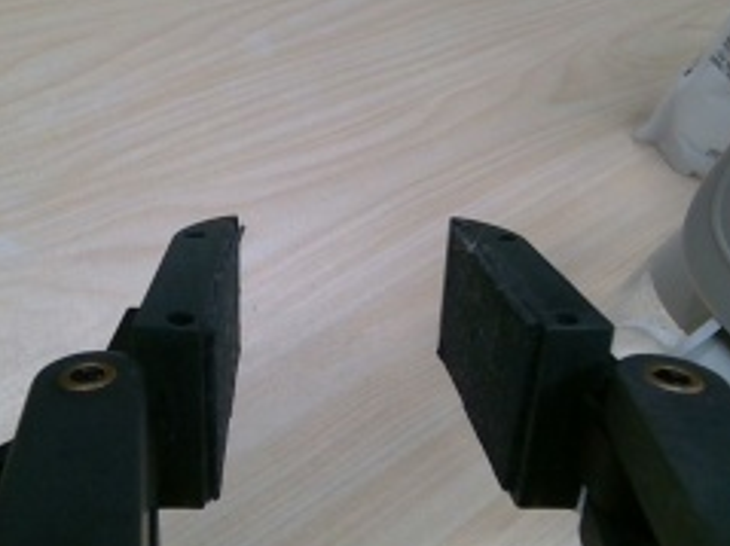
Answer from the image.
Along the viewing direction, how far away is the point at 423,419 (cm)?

23.7cm

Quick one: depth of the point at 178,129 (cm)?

28.4cm

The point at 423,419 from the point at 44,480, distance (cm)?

18.9cm

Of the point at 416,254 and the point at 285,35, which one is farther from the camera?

the point at 285,35

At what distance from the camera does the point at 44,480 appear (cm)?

5.8cm

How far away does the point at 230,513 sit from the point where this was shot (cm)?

19.9cm

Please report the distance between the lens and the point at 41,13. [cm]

30.4cm

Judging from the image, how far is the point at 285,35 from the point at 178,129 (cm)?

9.4cm

